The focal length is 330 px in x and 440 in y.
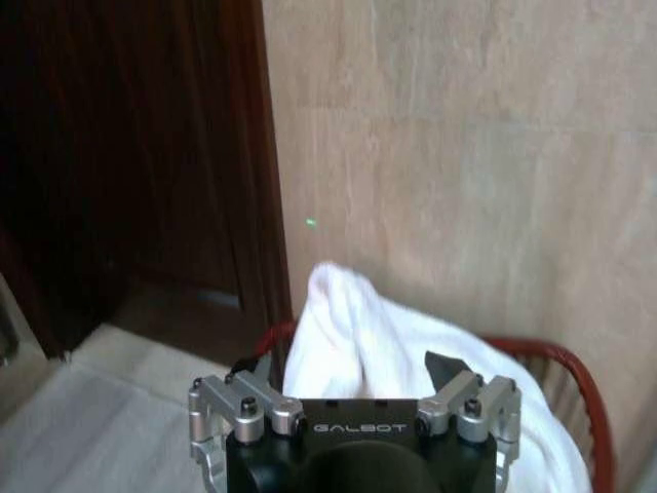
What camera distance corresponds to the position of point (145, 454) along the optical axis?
0.757 meters

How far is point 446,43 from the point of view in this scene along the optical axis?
1.125 ft

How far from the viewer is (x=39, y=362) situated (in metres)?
0.968

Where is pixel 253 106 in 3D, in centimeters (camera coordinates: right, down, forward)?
(-10.2, -14.2, 42.5)

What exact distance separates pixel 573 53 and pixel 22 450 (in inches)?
46.37

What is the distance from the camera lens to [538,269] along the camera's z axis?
0.402 m

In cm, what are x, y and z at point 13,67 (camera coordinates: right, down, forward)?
(-68.9, -30.2, 71.2)

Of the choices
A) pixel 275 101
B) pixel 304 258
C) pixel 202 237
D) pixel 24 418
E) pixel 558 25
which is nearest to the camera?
pixel 558 25

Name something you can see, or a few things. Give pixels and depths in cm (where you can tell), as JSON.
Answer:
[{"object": "wall", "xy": [462, 154], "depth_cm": 38.0}, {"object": "towel", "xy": [355, 334]}, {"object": "hamper", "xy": [570, 375], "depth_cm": 43.3}]

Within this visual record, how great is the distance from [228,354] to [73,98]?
1.806ft

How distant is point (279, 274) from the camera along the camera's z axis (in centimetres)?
54.1

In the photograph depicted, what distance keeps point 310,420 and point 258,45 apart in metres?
0.367

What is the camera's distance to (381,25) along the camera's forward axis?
356mm

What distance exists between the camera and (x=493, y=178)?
1.240 feet

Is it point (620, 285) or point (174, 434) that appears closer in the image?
point (620, 285)

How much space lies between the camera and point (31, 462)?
2.480 ft

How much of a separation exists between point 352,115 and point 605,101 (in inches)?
10.07

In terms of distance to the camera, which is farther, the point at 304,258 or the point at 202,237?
the point at 202,237
